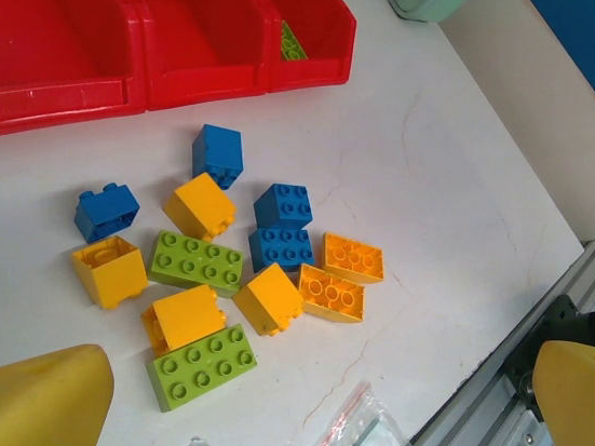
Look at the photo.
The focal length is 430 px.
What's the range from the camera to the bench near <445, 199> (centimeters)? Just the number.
52.7

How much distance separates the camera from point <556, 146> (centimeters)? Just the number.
71.9

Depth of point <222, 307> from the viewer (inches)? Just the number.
12.6

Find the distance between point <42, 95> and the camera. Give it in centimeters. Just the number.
27.1

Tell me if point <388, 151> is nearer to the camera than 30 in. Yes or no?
Yes

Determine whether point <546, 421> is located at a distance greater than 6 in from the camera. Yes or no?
No

